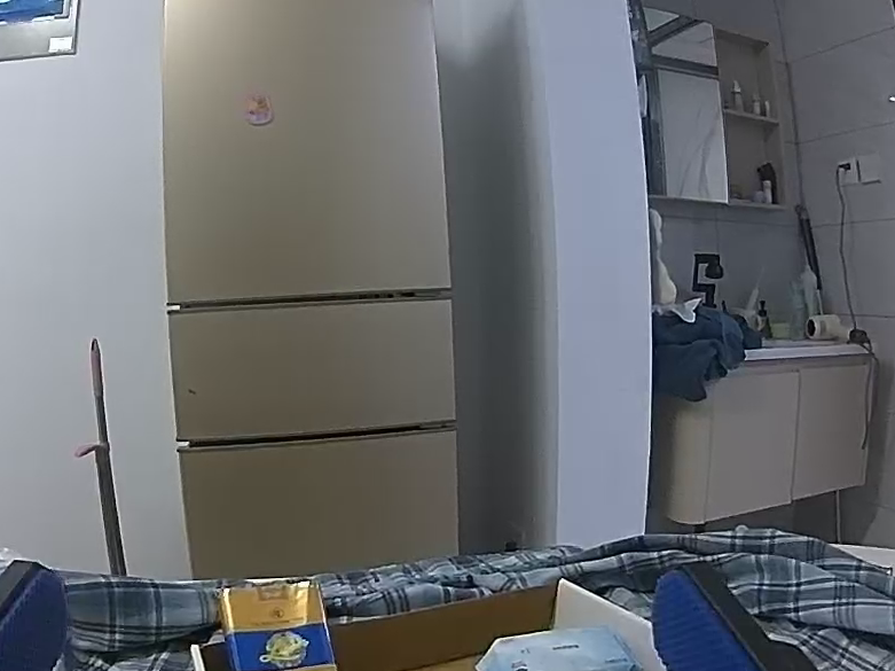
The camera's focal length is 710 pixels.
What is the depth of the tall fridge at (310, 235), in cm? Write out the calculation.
Physical size ≈ 52.0 cm
Opposite edges: (166, 240), (446, 231)
Size in the image = √((446 − 166)² + (240 − 231)²) = 280 px
Distance = focal length × physical size ÷ size in the image = 710 × 52.0 ÷ 280 = 131.9 cm
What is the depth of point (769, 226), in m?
2.016
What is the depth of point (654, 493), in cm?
164.1
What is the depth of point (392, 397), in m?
1.321
